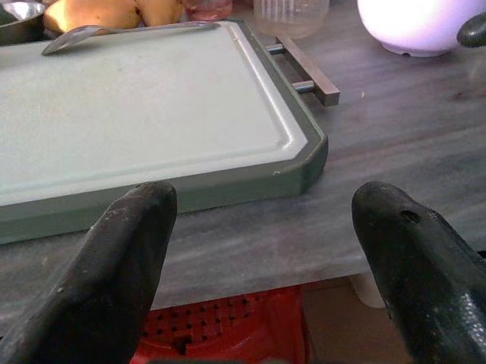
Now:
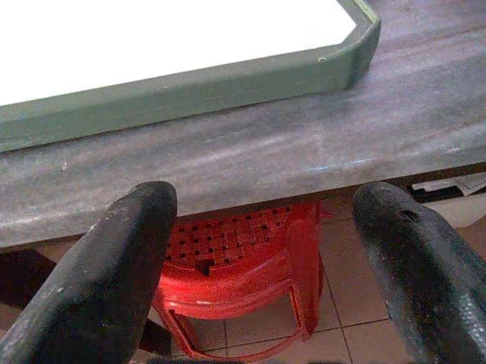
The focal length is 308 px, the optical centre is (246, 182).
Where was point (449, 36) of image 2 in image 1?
[390, 147]
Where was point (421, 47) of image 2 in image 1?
[367, 155]
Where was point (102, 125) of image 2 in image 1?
[83, 223]
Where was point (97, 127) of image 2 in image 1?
[79, 225]
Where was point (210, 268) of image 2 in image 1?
[187, 346]
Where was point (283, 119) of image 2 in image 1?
[245, 221]
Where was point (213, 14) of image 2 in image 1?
[189, 125]
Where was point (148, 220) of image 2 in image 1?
on the gripper
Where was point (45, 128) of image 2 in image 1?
[31, 226]
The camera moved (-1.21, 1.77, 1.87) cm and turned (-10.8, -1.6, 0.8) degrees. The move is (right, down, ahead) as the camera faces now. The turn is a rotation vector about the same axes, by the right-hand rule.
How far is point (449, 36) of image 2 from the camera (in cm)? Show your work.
In image 1: (390, 147)
Lens distortion: small
With the camera's turn undone = (390, 147) rotated by (10.8, 1.6, -0.8) degrees = (406, 83)
Disparity in y = 83 - 36 = 47 px
Pixels from centre = 83 - 182 = -99 px
Depth = (focal length * move down - pixels from centre * move ahead) / disparity = (308 * 1.77 - (-99) * 1.87) / 47 = (545.16 - (-185.13)) / 47 = 730.29 / 47 = 15.5 cm
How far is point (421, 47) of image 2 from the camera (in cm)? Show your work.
In image 1: (367, 155)
Lens distortion: small
With the camera's turn undone = (367, 155) rotated by (10.8, 1.6, -0.8) degrees = (381, 92)
Disparity in y = 92 - 47 = 45 px
Pixels from centre = 92 - 182 = -90 px
Depth = (focal length * move down - pixels from centre * move ahead) / disparity = (308 * 1.77 - (-90) * 1.87) / 45 = (545.16 - (-168.3)) / 45 = 713.46 / 45 = 15.9 cm
